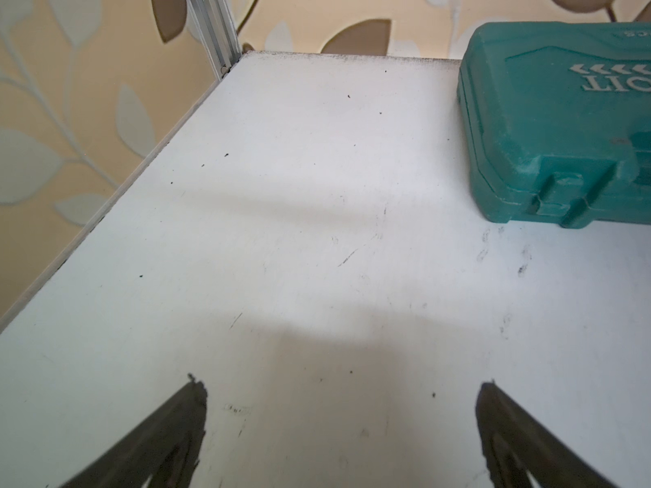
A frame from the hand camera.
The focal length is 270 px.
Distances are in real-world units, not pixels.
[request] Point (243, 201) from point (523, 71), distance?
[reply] Roughly 231 mm
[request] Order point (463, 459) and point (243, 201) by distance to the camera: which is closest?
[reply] Point (463, 459)
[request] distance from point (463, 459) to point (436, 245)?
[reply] Roughly 112 mm
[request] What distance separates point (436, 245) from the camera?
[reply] Roughly 184 mm
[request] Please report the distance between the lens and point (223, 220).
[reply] Roughly 217 mm
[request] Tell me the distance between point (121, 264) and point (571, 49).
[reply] Roughly 371 mm
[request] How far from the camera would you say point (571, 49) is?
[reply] Roughly 200 mm
